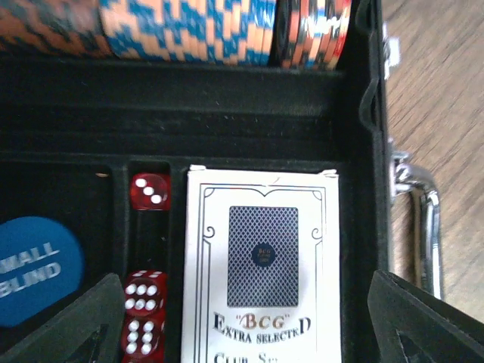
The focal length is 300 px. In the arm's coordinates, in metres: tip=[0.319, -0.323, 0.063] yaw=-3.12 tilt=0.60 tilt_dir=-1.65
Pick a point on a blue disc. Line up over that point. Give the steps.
Blue disc: at (41, 252)
Spot straight below the gripper: (242, 280)
Gap right in the image ≈ -0.090 m
Gap up in the image ≈ 0.010 m
Image right, in the arm's axes = (cos(yaw), sin(yaw)) = (cos(-3.12), sin(-3.12)) = (-1.000, -0.022)
Image up, in the arm's axes = (-sin(yaw), cos(yaw)) = (0.022, -1.000)
Move = gap right × image right + gap up × image up = -0.090 × (-1.000, -0.022) + 0.010 × (0.022, -1.000) = (0.090, -0.008) m
New position = tip + move = (0.319, -0.323) + (0.090, -0.008) = (0.409, -0.331) m
Length of the move = √(0.090² + (-0.008)²) = 0.090 m
Lined up before the move (within 0.02 m)? 0.090 ≥ 0.02, so no
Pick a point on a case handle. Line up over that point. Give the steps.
Case handle: at (412, 179)
Spot straight below the gripper: (242, 280)
Gap right in the image ≈ 0.079 m
Gap up in the image ≈ 0.042 m
Image right, in the arm's axes = (cos(yaw), sin(yaw)) = (cos(-3.12), sin(-3.12)) = (-1.000, -0.022)
Image up, in the arm's axes = (-sin(yaw), cos(yaw)) = (0.022, -1.000)
Move = gap right × image right + gap up × image up = 0.079 × (-1.000, -0.022) + 0.042 × (0.022, -1.000) = (-0.078, -0.044) m
New position = tip + move = (0.319, -0.323) + (-0.078, -0.044) = (0.241, -0.367) m
Length of the move = √((-0.078)² + (-0.044)²) = 0.090 m
Lined up before the move (within 0.02 m)? 0.090 ≥ 0.02, so no
